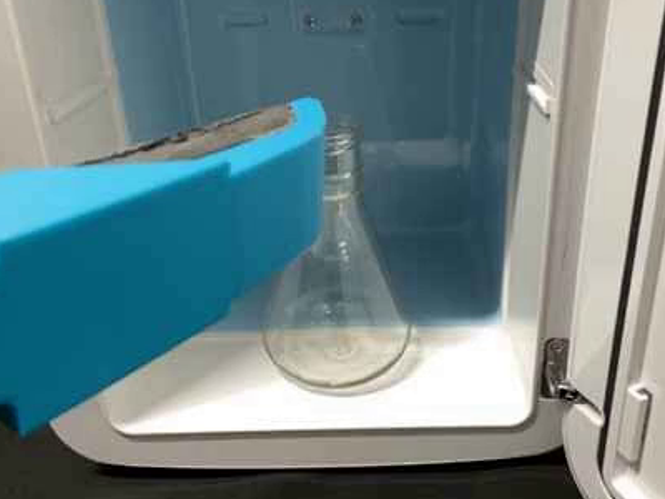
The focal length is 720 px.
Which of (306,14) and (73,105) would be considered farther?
(306,14)

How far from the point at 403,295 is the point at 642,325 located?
0.21 meters

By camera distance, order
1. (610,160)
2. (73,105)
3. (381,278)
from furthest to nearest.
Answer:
(381,278), (73,105), (610,160)

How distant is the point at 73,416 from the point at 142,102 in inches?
6.70

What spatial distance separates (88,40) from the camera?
1.149 feet

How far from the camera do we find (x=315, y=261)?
38.6 centimetres

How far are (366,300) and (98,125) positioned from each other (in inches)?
6.42

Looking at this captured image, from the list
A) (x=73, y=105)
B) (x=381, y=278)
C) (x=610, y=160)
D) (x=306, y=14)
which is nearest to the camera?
(x=610, y=160)

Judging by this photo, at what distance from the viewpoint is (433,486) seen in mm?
373

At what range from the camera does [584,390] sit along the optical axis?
0.33 metres

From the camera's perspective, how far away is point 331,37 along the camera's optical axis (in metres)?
0.48

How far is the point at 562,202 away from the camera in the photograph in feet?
1.02

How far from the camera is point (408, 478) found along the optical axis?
0.38 metres

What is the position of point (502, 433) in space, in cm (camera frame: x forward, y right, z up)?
(37.1, 8.8, -9.4)

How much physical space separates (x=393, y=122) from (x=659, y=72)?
0.27m

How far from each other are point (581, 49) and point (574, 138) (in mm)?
37

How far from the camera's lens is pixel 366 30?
18.73 inches

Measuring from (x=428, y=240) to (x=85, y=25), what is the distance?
0.28m

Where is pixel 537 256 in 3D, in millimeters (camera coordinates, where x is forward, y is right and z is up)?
(340, 98, -4)

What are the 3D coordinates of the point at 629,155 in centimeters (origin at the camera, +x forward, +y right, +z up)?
(27.0, 11.4, 3.6)

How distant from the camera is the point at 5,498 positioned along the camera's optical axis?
1.272 feet

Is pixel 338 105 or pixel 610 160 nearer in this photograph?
pixel 610 160

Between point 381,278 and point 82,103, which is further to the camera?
point 381,278
